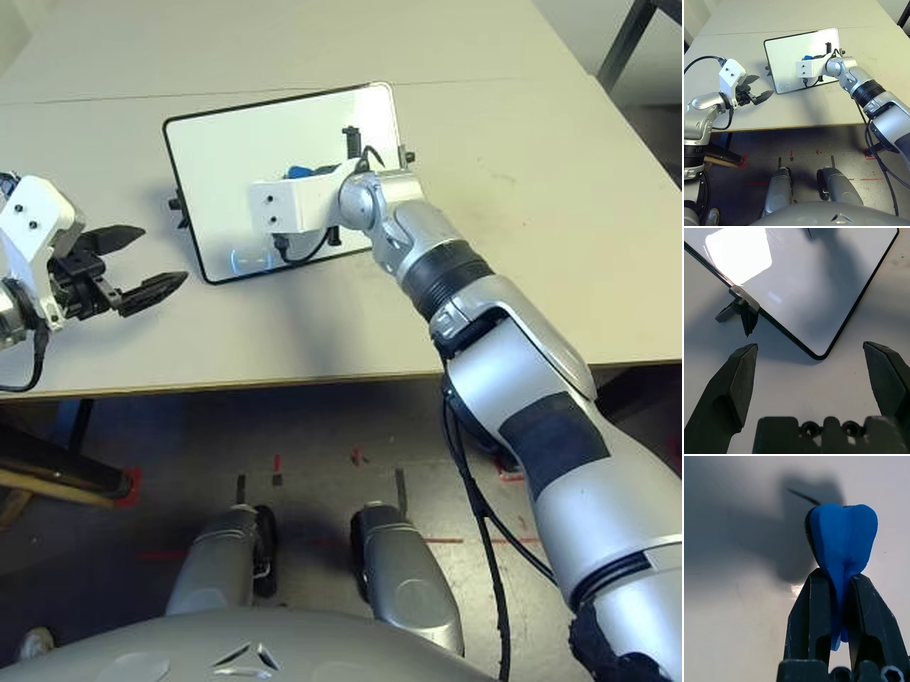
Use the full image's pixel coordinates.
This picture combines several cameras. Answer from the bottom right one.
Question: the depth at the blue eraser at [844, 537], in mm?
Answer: 107mm, roughly.

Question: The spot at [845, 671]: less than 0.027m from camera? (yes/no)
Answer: no

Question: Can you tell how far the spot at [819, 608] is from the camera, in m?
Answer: It's 0.087m away.

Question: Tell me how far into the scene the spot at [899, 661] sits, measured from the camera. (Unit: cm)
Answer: I'd say 6.9cm.

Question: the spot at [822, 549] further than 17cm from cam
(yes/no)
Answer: no

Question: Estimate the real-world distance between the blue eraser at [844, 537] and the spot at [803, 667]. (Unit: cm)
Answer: Somewhere around 6.5cm.

